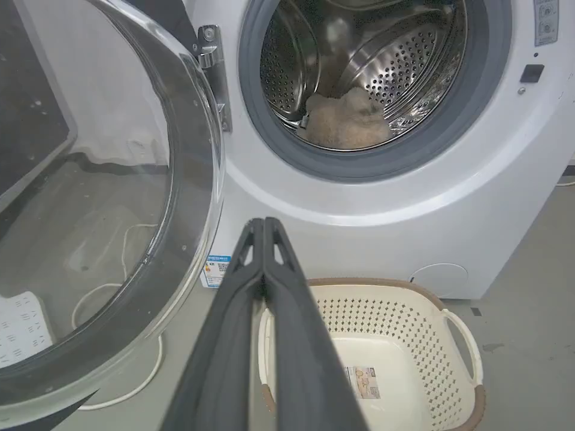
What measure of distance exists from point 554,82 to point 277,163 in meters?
0.383

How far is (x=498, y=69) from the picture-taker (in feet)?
1.214

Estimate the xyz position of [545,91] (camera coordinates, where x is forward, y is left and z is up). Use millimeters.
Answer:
(383, -337, 163)

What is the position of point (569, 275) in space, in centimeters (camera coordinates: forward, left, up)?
(72.3, -68.3, -14.5)

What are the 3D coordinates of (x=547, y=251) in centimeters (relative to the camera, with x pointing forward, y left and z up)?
(78.4, -67.8, -9.3)

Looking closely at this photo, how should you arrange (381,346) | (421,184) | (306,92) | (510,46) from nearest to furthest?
(510,46), (421,184), (381,346), (306,92)

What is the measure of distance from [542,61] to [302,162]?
33.3cm

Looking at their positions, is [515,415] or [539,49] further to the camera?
[515,415]

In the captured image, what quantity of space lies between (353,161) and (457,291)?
37.1 centimetres

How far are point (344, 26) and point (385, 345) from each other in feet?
2.295

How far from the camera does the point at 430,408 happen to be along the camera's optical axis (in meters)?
0.490

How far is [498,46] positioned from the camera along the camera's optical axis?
35.4cm

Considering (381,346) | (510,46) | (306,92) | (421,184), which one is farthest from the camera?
(306,92)

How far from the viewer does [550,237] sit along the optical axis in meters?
0.820

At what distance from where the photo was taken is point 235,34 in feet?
1.180

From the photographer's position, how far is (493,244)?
537 mm

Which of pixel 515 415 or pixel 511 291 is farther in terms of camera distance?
pixel 511 291

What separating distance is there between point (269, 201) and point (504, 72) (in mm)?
373

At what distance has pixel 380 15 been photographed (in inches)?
25.08

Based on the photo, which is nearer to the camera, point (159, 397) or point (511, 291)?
point (159, 397)

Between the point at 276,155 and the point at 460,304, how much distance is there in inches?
21.25

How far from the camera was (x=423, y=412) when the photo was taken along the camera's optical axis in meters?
0.491

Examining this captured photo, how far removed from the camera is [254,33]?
1.172ft
